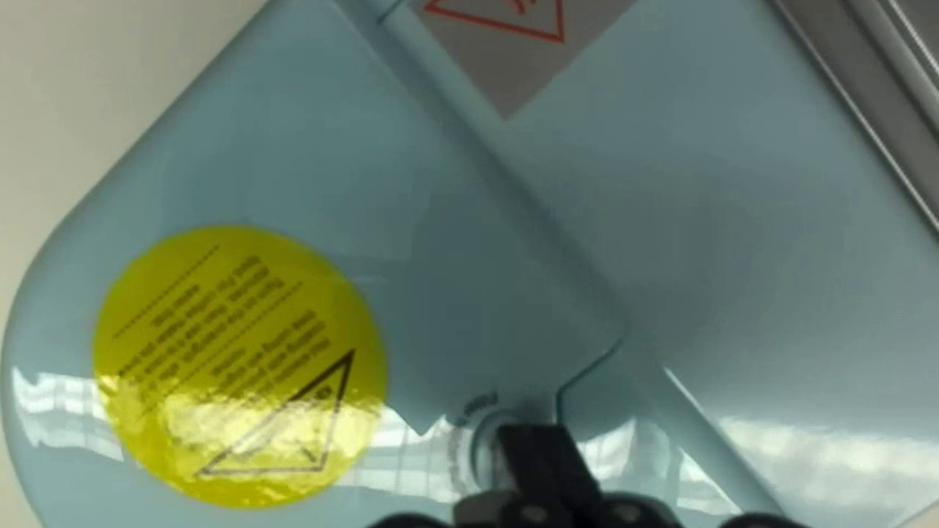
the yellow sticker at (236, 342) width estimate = 0.064 m.
